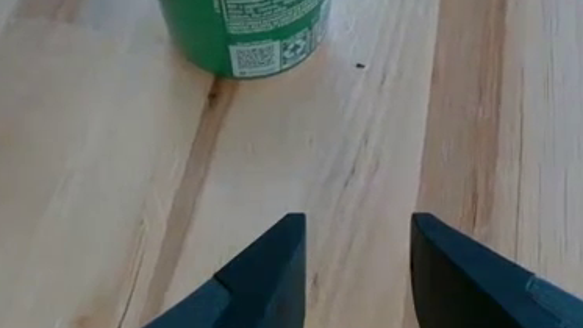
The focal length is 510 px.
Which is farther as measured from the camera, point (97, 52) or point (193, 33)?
point (97, 52)

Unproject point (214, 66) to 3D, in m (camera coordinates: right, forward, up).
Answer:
(-0.028, 0.189, 0.037)

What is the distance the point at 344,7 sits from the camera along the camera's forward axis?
21.7cm

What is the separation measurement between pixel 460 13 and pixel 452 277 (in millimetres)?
168

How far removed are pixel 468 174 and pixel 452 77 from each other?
4.2 cm

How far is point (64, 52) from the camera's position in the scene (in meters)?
0.21

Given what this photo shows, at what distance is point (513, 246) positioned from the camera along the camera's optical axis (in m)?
0.18

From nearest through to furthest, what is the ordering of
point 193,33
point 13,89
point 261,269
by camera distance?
point 261,269 → point 193,33 → point 13,89

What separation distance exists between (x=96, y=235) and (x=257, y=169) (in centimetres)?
6.1

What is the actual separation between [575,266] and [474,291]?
0.13 meters

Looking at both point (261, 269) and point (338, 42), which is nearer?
point (261, 269)

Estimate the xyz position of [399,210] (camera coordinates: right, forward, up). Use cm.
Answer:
(4.0, 18.6, -1.7)

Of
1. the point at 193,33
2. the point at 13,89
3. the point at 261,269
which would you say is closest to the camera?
the point at 261,269

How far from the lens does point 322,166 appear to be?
0.19 m

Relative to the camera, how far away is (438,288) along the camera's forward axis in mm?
86

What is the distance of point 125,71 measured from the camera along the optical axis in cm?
20.4

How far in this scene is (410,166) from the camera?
192 millimetres

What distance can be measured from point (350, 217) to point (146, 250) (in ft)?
0.24

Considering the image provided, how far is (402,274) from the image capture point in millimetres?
178

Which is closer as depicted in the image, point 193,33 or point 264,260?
point 264,260

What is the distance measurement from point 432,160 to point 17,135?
157 mm

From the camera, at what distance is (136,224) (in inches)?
7.22

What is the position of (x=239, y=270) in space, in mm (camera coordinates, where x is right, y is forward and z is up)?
(-8, 77, -16)
